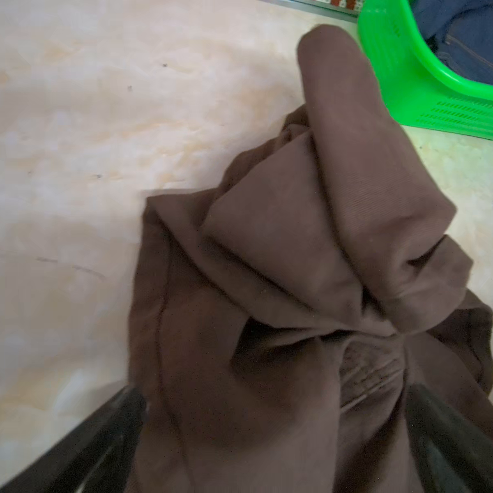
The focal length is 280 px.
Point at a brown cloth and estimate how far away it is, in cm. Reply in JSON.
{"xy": [305, 303], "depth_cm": 18.4}
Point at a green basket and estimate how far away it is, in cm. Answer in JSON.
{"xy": [430, 98], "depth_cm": 33.0}
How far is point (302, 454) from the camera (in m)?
0.147
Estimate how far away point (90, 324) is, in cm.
19.6
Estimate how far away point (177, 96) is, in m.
0.284
